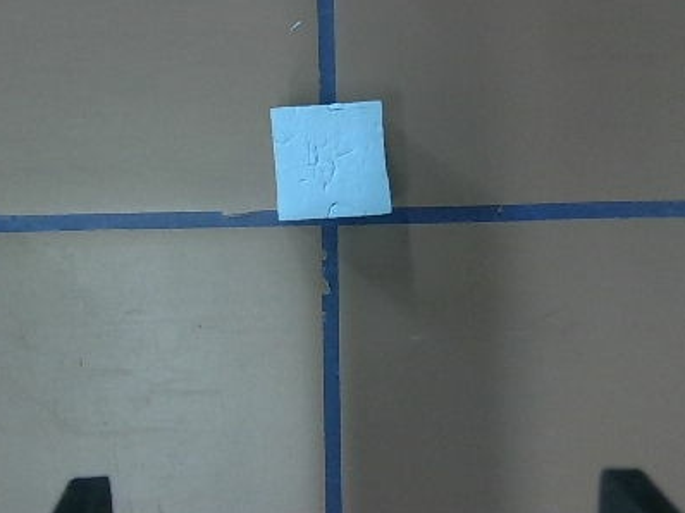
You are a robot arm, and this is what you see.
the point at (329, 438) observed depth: 49.4 cm.
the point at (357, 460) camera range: 49.7 cm.
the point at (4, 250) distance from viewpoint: 47.2 cm.
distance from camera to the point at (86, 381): 48.3 cm.
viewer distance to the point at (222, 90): 46.8 cm.
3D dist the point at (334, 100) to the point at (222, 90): 6.7 cm.
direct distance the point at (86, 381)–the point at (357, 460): 17.1 cm.
